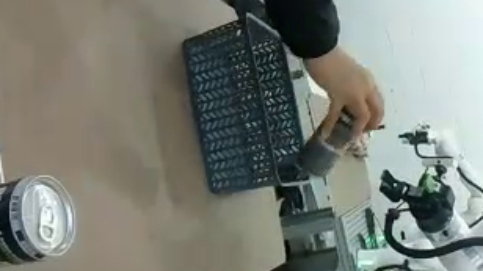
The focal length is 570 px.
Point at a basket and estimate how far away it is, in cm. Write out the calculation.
Pixel: (236, 63)
Opposite edges: (228, 23), (260, 186)
Span in the image = √((260 − 228)² + (186 − 23)²) = 166 px
Real span ≈ 28.8 cm
Distance from the camera = focal length × real span ÷ span in the image = 570 × 28.8 ÷ 166 = 98.9 cm
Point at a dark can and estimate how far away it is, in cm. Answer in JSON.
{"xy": [16, 223], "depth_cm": 34.1}
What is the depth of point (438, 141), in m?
1.118
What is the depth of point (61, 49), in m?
0.636
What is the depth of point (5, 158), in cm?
52.4
